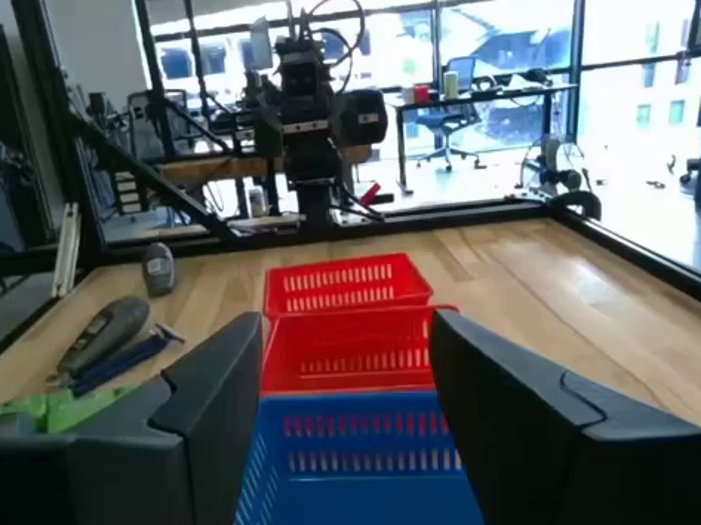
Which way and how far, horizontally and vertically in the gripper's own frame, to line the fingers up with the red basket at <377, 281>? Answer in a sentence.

Move the gripper 6.3 cm to the right and 15.4 cm down.

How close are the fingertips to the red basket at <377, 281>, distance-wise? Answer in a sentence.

It measures 42.1 cm.

